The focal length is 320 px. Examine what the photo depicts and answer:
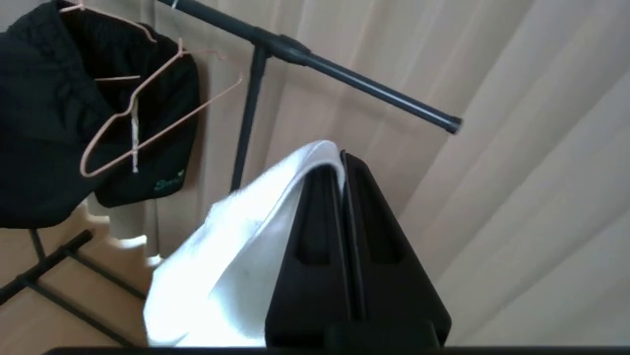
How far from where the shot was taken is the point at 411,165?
74.8cm

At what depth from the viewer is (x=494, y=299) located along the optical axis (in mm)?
835

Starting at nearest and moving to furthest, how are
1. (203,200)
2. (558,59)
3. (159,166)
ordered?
(558,59)
(159,166)
(203,200)

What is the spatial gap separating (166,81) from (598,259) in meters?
1.02

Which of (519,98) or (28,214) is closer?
(519,98)

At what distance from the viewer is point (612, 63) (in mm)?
505

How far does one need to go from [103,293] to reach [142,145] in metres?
0.88

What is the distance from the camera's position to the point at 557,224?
26.39 inches

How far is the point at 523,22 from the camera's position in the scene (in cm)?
52.4

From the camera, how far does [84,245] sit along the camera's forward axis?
138.8 cm

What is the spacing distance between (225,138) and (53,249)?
1011 millimetres

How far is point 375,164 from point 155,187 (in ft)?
1.96

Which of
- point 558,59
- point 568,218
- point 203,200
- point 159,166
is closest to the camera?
point 558,59

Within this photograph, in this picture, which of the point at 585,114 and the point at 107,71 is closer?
the point at 585,114

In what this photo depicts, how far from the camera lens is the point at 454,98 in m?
0.63

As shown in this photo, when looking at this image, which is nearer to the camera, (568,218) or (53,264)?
(568,218)

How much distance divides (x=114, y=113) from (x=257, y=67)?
37.5cm

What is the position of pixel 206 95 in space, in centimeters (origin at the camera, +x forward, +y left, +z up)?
(87.7, 30.5, 23.0)

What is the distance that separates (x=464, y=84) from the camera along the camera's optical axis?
611 millimetres

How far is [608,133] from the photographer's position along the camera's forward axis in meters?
0.55

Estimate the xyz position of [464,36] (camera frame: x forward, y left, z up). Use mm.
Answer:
(575, -273, 259)

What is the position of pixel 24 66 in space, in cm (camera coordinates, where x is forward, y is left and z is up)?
(55.0, 52.0, 19.8)

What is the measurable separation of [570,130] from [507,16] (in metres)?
0.24
